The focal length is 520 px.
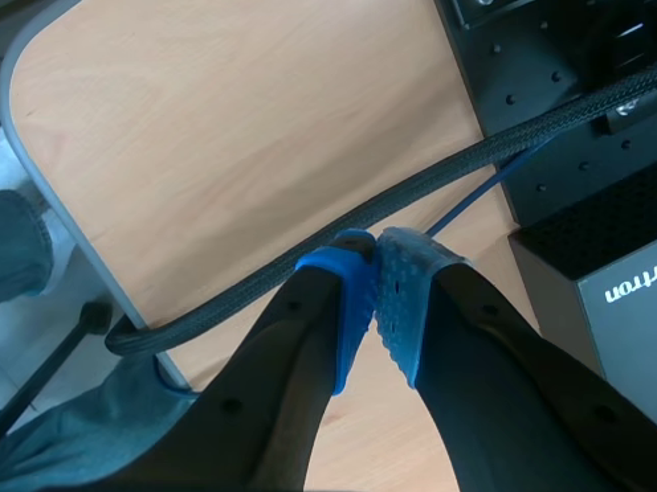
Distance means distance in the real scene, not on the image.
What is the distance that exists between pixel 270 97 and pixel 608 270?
0.201 m

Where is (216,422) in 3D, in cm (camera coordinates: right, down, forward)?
(-1.4, 2.3, 6.7)

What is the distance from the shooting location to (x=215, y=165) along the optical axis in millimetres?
294

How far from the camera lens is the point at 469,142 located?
1.021 feet

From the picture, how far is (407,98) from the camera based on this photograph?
0.297 m

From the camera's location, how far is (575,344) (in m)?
0.310

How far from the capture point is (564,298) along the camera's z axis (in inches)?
11.33

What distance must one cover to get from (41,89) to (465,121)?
234 millimetres

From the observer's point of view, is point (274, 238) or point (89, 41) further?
point (274, 238)

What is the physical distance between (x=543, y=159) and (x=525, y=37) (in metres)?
0.072

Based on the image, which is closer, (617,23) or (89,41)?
(89,41)

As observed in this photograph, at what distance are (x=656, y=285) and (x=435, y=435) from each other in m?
0.187

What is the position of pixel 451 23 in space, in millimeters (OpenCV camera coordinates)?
(67, -122, 280)

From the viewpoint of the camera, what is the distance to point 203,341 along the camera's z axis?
331 mm

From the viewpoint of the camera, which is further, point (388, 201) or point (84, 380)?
point (84, 380)

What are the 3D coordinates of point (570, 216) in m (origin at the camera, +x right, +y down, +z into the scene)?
(0.148, -0.018, 0.317)

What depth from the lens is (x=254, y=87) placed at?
0.283 metres

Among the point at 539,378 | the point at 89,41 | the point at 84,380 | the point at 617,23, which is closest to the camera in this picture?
the point at 539,378

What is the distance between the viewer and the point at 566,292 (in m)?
0.282

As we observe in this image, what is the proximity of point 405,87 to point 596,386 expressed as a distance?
0.248 metres

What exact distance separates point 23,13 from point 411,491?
540 millimetres

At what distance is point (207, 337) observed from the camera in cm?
33.0

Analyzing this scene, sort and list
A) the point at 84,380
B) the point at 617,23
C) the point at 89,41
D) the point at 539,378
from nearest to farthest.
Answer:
the point at 539,378 → the point at 89,41 → the point at 617,23 → the point at 84,380
